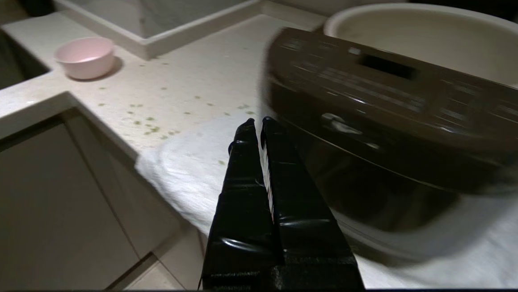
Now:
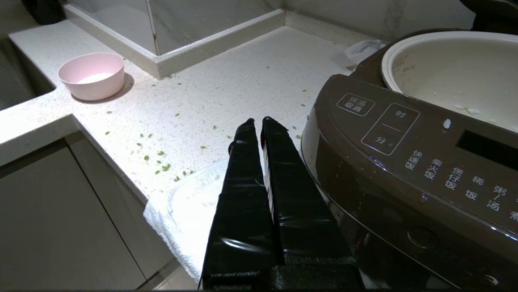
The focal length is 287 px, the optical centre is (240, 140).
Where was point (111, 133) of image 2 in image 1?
[105, 104]
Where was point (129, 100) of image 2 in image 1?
[119, 78]
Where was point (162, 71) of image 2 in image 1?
[148, 53]
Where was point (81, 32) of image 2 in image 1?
[72, 22]
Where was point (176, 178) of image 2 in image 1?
[163, 137]
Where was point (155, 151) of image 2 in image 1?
[144, 117]
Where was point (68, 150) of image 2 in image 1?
[63, 126]
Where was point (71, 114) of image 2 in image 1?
[67, 91]
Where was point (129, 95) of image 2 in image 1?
[119, 74]
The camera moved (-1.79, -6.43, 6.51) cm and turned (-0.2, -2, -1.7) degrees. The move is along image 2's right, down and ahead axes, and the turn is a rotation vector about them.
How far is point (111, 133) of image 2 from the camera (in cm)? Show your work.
Match in image 1: (105, 104)
Lens distortion: small
Corrected for the turn = (105, 104) rotated by (0.2, 2, 1.7) degrees = (118, 100)
Shift in y = 100 - 133 = -33 px
Pixels from centre = 100 - 140 = -40 px
Depth = (focal length * move down - pixels from centre * move ahead) / shift = (287 * (-6.43) - (-40) * 6.51) / (-33) = (-1845.41 - (-260.4)) / (-33) = -1585.01 / (-33) = 48.0 cm
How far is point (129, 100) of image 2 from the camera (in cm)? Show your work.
Match in image 1: (119, 78)
Lens distortion: small
Corrected for the turn = (119, 78) rotated by (0.2, 2, 1.7) degrees = (132, 74)
Shift in y = 74 - 100 = -26 px
Pixels from centre = 74 - 140 = -66 px
Depth = (focal length * move down - pixels from centre * move ahead) / shift = (287 * (-6.43) - (-66) * 6.51) / (-26) = (-1845.41 - (-429.66)) / (-26) = -1415.75 / (-26) = 54.5 cm
